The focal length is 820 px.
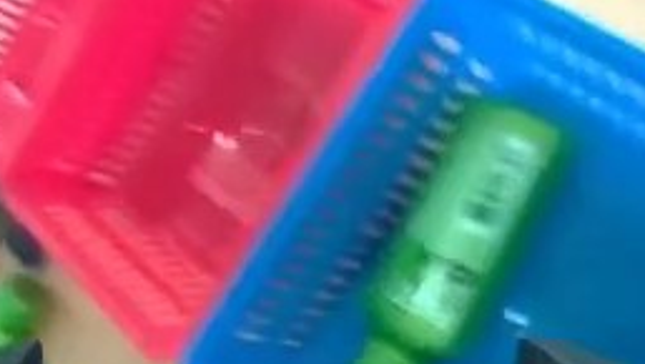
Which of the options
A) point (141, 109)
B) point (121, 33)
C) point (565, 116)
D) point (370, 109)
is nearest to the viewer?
point (370, 109)

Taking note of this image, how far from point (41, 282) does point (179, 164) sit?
0.308 ft

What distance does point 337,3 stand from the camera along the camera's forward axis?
319 millimetres

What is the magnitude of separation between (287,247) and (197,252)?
8.6 cm

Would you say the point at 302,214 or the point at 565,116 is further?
the point at 565,116

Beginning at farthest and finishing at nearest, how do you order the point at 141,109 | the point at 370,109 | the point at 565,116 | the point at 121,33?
the point at 141,109
the point at 121,33
the point at 565,116
the point at 370,109

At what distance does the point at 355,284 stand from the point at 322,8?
0.108 m

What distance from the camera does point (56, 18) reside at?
39.2 cm

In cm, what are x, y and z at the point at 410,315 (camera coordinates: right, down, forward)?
(2.7, 4.2, 25.7)

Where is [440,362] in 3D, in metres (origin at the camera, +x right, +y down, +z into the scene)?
(0.039, 0.061, 0.277)

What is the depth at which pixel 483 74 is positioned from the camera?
0.887ft

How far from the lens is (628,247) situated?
0.258 m

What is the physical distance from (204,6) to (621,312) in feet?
0.637

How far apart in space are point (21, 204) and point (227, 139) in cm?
8.6

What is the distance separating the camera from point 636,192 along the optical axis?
0.260 metres

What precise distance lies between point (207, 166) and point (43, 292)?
105mm

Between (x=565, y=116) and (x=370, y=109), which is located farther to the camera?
(x=565, y=116)

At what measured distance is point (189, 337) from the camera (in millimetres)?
256

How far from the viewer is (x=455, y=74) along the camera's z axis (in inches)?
10.35

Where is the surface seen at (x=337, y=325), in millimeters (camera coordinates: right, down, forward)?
(5, 52, 294)

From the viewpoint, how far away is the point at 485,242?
25.2 centimetres

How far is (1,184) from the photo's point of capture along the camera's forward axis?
307mm
